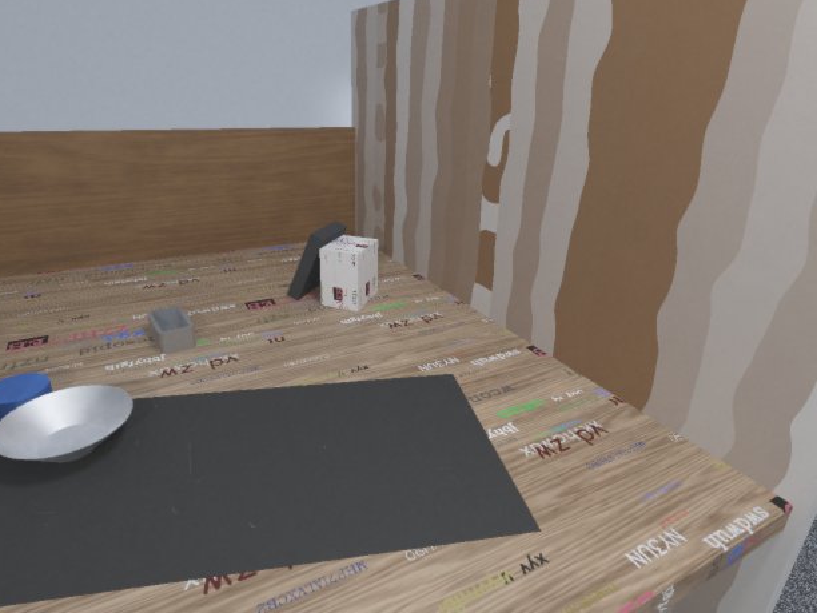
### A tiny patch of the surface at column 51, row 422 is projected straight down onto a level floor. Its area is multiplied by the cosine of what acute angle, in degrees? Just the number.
43

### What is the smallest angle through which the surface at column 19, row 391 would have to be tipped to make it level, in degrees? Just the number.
1

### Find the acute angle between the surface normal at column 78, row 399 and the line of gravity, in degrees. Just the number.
43

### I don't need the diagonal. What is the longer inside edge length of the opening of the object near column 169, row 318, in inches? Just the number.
2.7

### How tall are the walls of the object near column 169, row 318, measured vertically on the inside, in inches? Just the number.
0.9

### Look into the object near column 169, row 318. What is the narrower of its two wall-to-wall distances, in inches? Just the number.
1.3

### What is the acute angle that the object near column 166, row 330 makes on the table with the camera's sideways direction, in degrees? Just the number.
54

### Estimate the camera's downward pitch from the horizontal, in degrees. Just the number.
24

